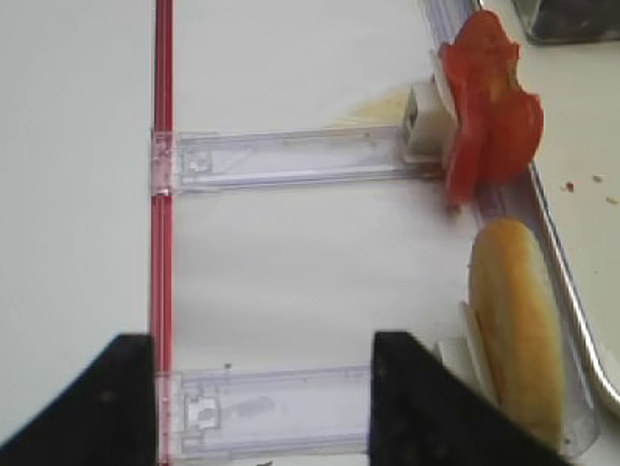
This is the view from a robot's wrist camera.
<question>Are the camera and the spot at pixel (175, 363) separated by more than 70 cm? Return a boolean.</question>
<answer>False</answer>
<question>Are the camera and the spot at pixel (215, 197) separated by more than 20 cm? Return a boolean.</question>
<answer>True</answer>
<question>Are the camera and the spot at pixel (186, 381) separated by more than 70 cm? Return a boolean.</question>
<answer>False</answer>
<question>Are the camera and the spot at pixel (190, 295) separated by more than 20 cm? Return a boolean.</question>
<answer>True</answer>
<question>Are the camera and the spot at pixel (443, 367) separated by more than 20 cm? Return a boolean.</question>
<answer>False</answer>
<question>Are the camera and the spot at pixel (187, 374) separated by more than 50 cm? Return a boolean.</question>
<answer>False</answer>
